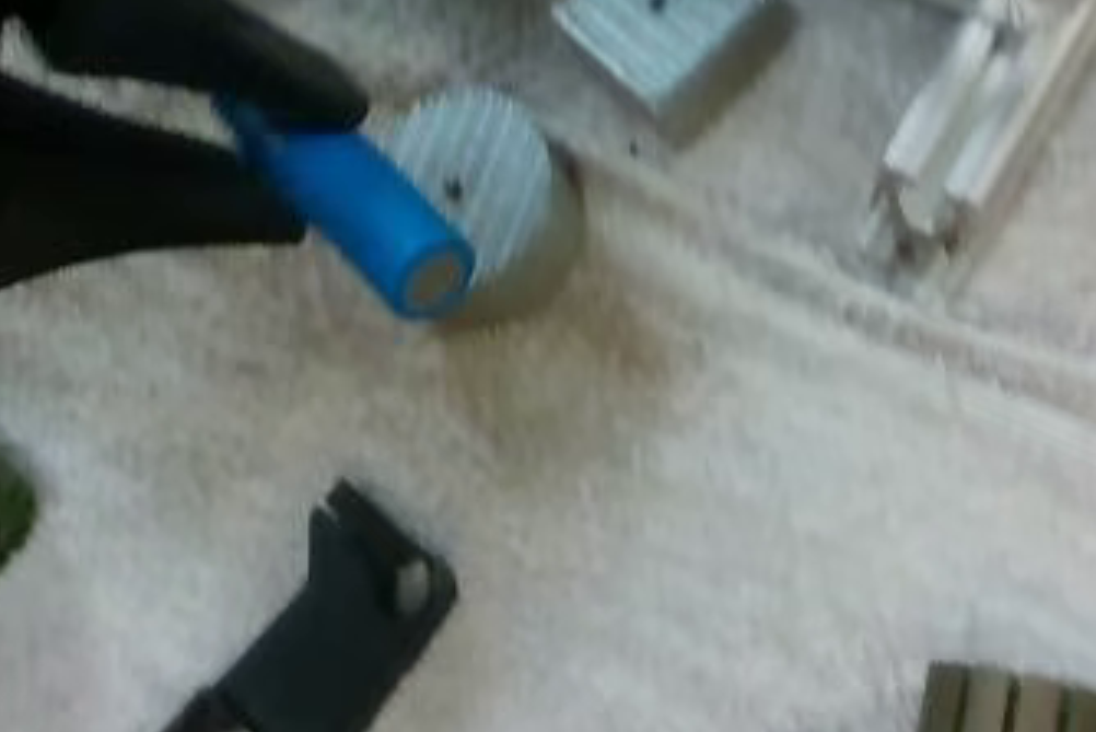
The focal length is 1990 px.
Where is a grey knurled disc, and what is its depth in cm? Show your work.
Position in the image: (474, 149)
Endpoints: (449, 90), (534, 307)
Size in the image = √((534 − 449)² + (307 − 90)²) = 233 px
Real size ≈ 5.7 cm
Depth = focal length × real size / size in the image = 1990 × 5.7 / 233 = 48.7 cm
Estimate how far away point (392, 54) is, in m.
0.526
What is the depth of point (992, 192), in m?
0.448
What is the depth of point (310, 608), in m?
0.478
